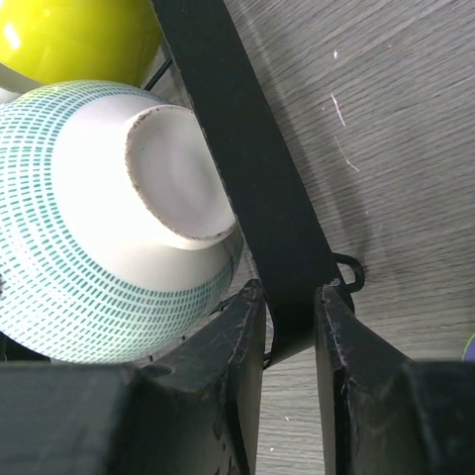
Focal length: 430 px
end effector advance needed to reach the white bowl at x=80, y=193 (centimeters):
1.1
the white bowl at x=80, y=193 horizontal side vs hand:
left
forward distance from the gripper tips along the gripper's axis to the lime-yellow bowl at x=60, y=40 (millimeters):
90
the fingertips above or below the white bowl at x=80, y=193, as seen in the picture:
below
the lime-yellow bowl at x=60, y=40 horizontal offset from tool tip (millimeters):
left: 92
